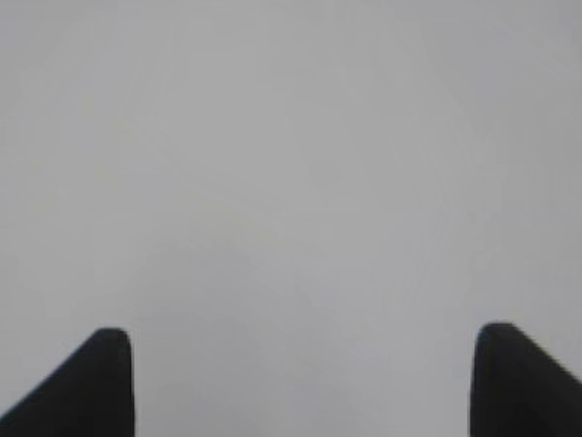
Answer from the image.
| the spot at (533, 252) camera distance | 17.7 inches |
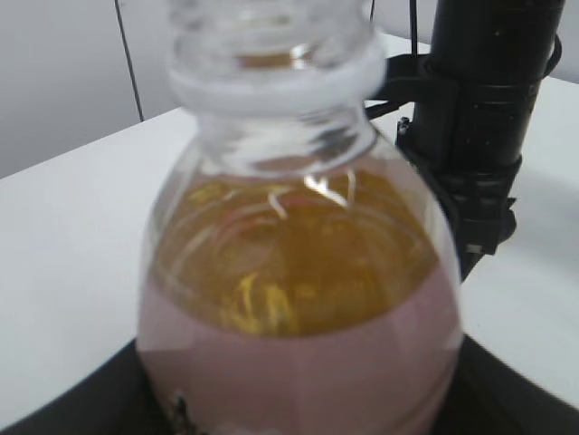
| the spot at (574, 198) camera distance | 14.0 inches |
